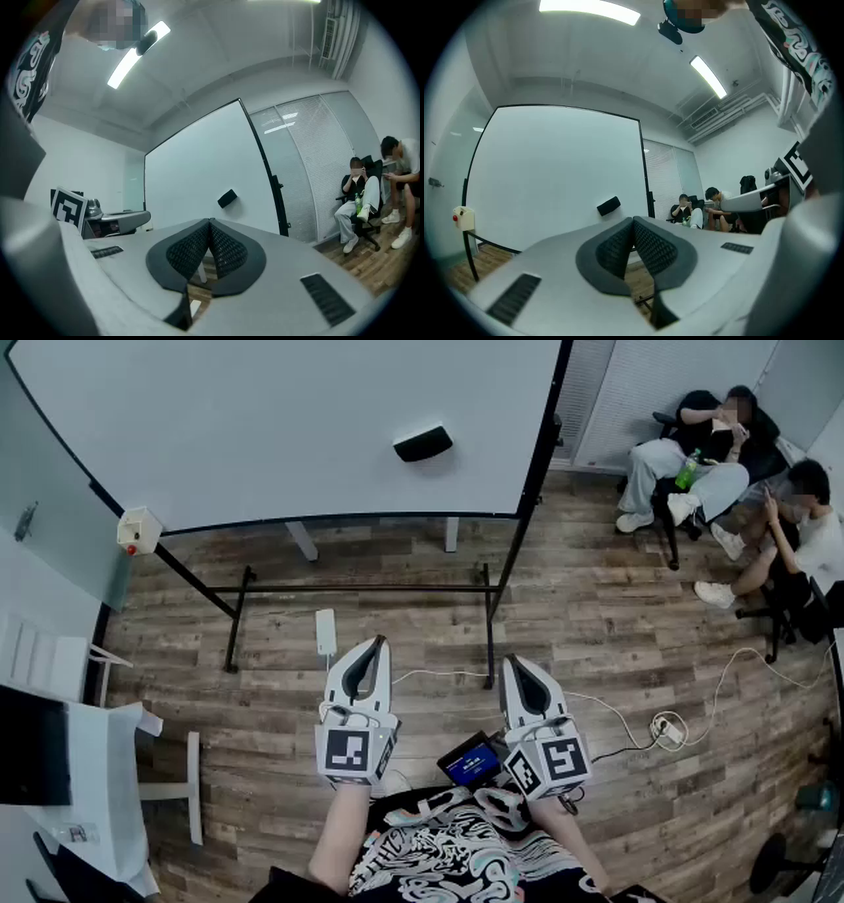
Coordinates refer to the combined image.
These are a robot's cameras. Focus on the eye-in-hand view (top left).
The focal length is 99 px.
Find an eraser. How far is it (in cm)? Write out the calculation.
Position in the image: (228, 199)
Endpoints: (219, 205), (235, 192)
Size in pixels = √((235 − 219)² + (205 − 192)²) = 21 px
Physical size ≈ 11.0 cm
Distance = focal length × physical size ÷ size in pixels = 99 × 11.0 ÷ 21 = 51.9 cm
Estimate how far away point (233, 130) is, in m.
0.590
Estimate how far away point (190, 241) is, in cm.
7.1
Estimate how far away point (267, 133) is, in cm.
150.7
